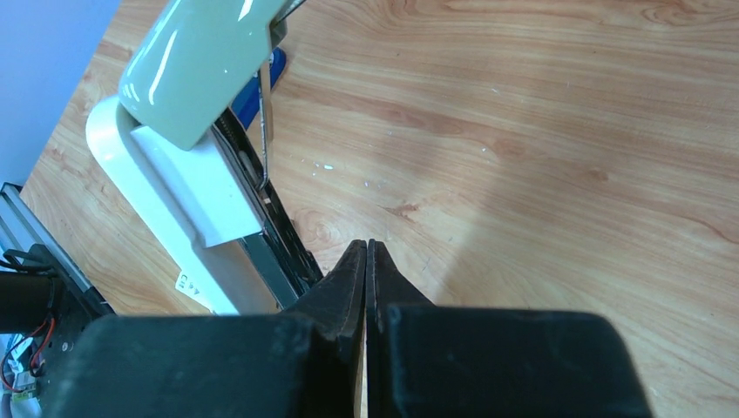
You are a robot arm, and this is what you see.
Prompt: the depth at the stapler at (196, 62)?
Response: It's about 76 millimeters away.

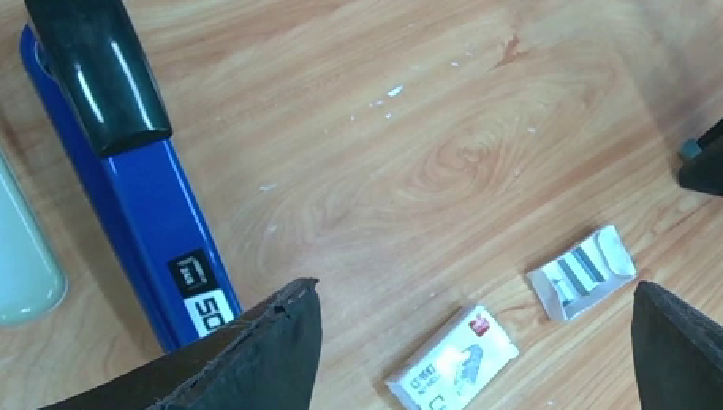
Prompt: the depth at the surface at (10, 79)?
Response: It's about 286 millimeters away.

